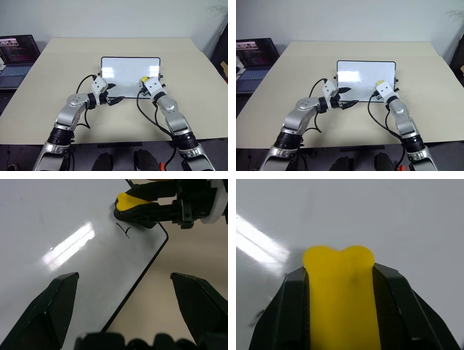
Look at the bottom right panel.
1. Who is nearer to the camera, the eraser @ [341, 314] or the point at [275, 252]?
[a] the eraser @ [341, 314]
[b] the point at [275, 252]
a
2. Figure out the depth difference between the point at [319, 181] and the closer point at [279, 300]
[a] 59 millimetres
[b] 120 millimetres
a
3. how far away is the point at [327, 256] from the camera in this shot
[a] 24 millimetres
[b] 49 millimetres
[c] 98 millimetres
c
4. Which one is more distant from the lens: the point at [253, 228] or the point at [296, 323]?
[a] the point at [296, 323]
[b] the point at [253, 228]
b
